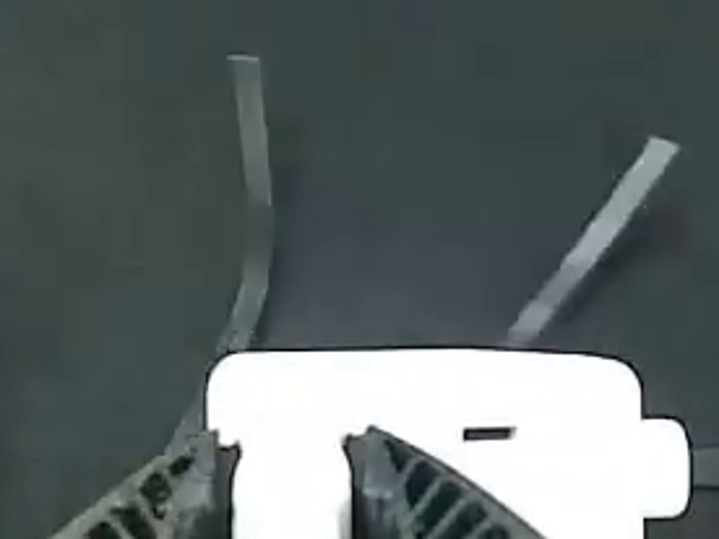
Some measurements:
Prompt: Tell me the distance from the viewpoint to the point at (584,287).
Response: 272 millimetres

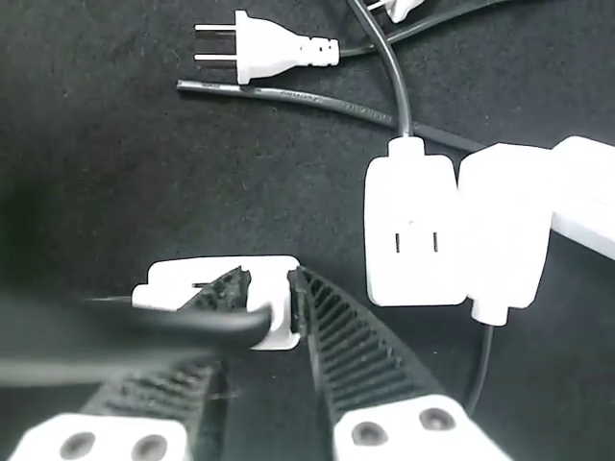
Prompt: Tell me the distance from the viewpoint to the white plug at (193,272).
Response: 136 millimetres

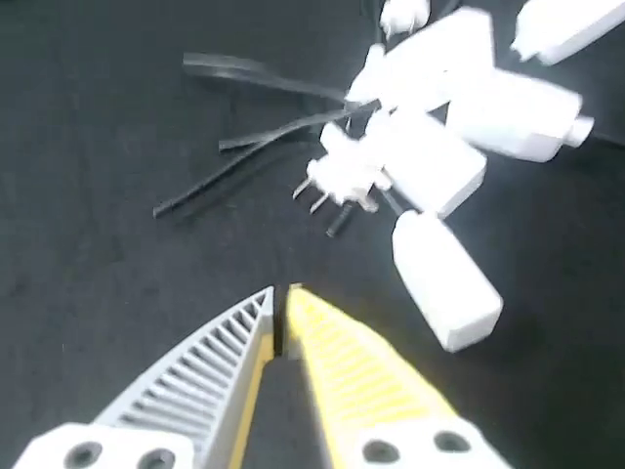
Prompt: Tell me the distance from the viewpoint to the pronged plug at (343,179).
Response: 210 millimetres

